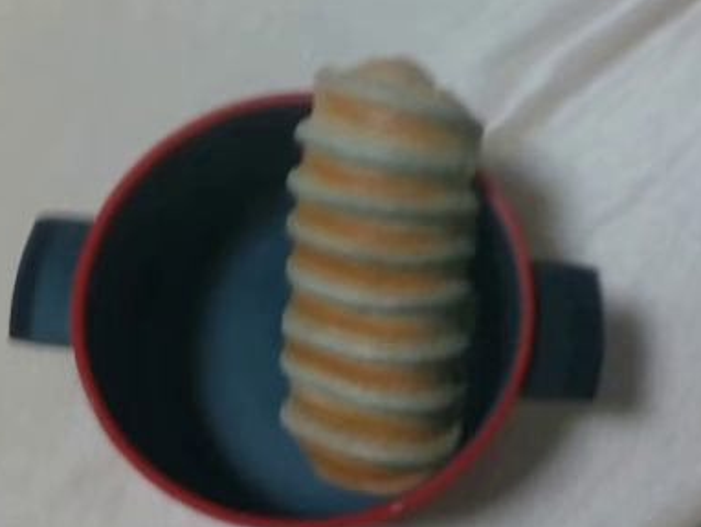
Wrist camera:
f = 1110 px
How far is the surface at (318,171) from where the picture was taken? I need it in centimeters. around 34.2 cm
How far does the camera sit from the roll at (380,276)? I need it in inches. around 13.4 in
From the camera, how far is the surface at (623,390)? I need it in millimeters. around 406 mm
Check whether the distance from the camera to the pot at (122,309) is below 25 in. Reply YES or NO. YES
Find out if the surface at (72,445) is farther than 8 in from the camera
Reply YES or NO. YES
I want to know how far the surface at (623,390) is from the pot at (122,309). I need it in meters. around 0.180 m
